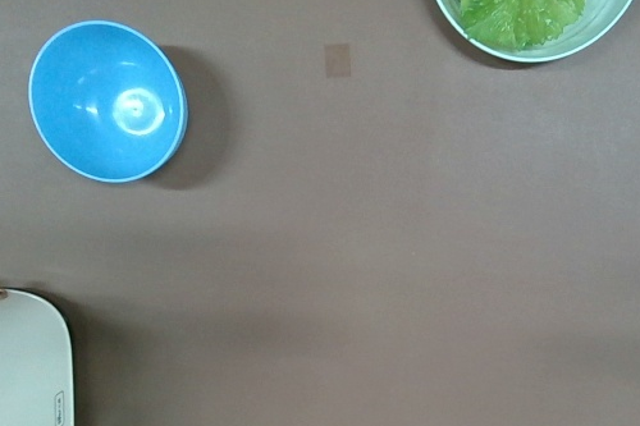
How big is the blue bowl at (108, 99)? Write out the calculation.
Actual size ≈ 13.3 cm
Opposite edges: (54, 154), (159, 49)
Apparent size = sqrt((159 - 54)^2 + (154 - 49)^2) = 148 px
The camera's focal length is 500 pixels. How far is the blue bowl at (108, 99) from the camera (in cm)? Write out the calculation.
Distance = focal length * actual size / apparent size = 500 * 13.3 / 148 = 44.9 cm
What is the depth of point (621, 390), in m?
0.543
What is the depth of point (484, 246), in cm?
50.9
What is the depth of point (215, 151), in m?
0.490
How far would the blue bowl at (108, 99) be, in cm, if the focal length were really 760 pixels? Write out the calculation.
Distance = focal length * actual size / apparent size = 760 * 13.3 / 148 = 68.3 cm
